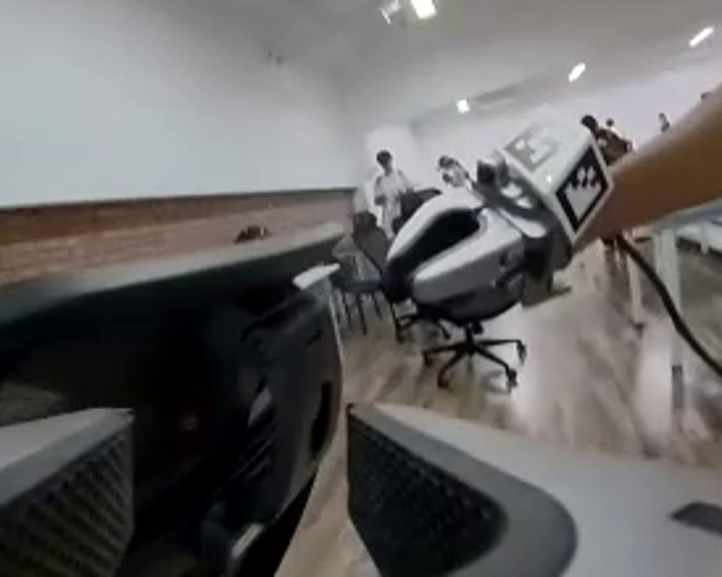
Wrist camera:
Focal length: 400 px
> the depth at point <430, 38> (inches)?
The depth is 182.1 in.
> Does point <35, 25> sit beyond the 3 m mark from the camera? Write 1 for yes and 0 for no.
0
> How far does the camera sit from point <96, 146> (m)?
It's roughly 1.674 m from the lens.
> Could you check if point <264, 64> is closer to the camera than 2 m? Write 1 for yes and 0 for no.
0
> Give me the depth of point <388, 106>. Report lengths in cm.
That's 505.9 cm.
